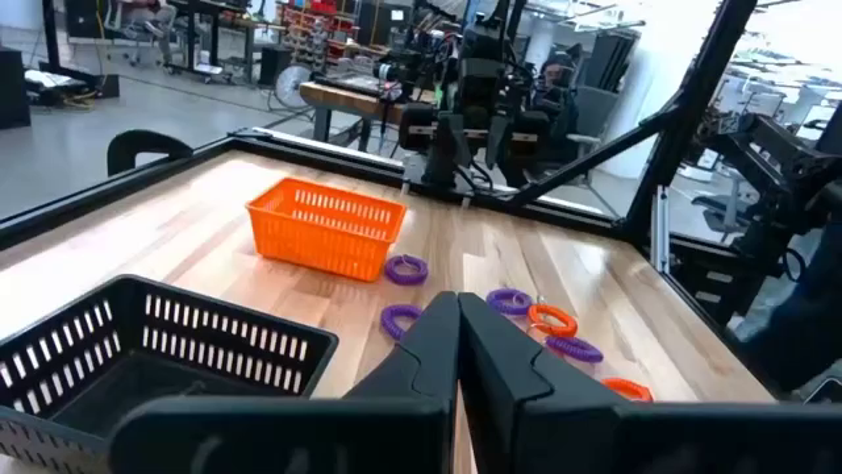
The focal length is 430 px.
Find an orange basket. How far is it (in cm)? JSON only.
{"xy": [325, 228], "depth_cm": 41.8}
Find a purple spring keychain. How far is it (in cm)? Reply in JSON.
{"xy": [399, 310], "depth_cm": 40.7}
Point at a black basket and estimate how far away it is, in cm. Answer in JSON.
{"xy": [148, 341], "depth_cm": 29.3}
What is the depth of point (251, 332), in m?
0.283
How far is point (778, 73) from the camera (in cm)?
277.9
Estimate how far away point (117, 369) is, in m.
0.277
